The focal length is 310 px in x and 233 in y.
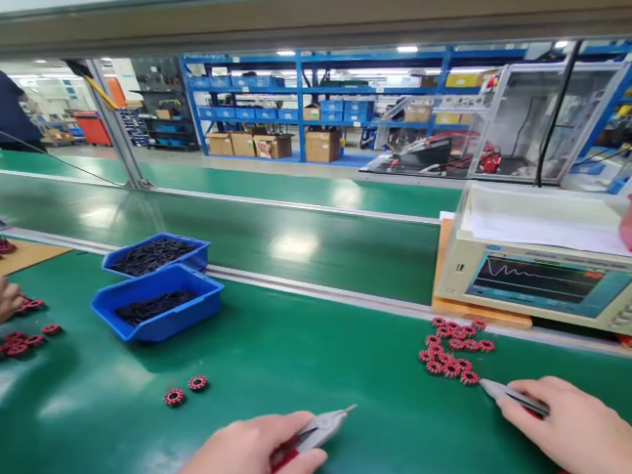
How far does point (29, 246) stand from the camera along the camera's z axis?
2.166 feet

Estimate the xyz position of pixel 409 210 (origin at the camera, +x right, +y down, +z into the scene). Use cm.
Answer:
(47.4, -17.3, 155.7)

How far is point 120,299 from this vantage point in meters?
0.42

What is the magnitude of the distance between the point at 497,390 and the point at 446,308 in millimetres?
156

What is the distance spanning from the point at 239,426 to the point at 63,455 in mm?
193

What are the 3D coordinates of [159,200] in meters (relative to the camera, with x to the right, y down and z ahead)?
(-0.571, -0.172, 1.180)

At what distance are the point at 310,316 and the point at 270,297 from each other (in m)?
0.08

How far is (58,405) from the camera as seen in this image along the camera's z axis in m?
0.30

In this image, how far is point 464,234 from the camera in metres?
0.38

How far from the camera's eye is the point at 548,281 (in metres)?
0.37

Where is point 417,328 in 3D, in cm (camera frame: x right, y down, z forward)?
(14.0, 16.7, 40.0)

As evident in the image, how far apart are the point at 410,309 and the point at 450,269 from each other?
0.324 feet

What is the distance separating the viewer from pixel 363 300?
18.33 inches

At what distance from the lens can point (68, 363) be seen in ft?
1.20

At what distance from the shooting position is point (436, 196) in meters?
1.30

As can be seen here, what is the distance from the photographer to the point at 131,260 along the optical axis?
0.53 meters

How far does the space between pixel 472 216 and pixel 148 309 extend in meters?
0.50
